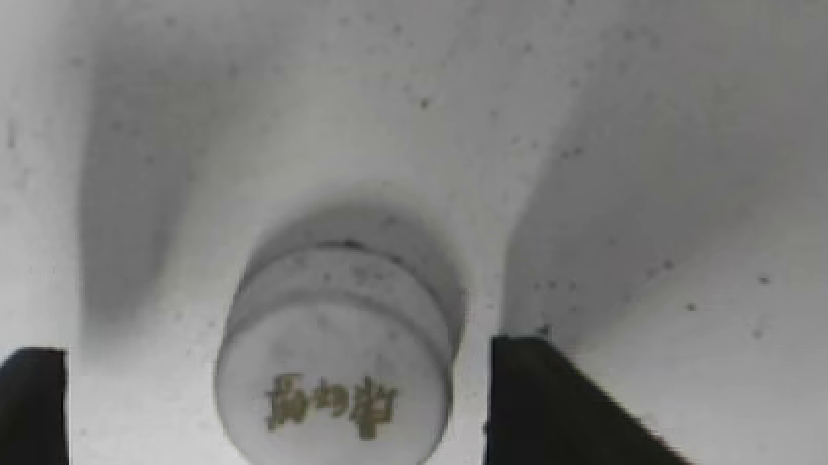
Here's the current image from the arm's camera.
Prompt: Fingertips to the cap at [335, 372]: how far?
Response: About 1.3 cm.

